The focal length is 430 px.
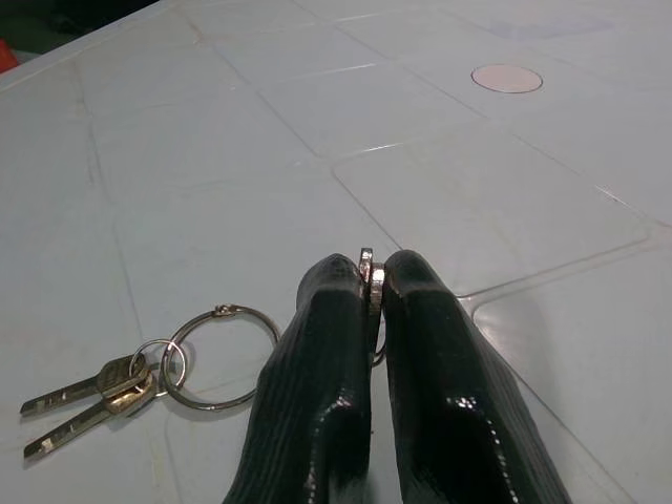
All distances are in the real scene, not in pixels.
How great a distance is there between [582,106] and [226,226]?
238 mm

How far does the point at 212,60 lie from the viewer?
1.096 feet

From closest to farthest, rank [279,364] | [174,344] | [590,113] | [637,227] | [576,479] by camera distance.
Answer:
[279,364]
[576,479]
[174,344]
[637,227]
[590,113]

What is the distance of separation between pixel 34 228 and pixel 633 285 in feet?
0.877

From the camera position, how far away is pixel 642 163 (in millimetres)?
231

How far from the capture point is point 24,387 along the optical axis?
14.6 centimetres

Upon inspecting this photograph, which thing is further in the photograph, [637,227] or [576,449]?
[637,227]

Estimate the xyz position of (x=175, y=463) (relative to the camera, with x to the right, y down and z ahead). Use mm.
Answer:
(-48, 64, 128)

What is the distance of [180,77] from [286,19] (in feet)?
0.460

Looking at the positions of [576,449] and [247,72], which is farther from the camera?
[247,72]

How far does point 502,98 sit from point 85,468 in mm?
297

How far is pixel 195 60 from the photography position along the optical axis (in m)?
0.335

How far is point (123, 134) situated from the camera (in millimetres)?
260

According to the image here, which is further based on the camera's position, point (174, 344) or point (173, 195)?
point (173, 195)

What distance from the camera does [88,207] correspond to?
21.4 centimetres

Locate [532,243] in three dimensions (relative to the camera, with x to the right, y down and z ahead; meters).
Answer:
(0.088, -0.002, 0.190)

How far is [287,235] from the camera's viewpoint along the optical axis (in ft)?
0.647

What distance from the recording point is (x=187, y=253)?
0.190 m

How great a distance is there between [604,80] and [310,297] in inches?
12.69

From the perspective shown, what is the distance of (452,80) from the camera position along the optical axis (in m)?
0.305

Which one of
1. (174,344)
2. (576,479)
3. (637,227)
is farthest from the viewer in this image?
(637,227)

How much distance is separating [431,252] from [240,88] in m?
0.192

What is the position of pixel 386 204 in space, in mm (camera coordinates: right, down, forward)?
(25, -22, 212)
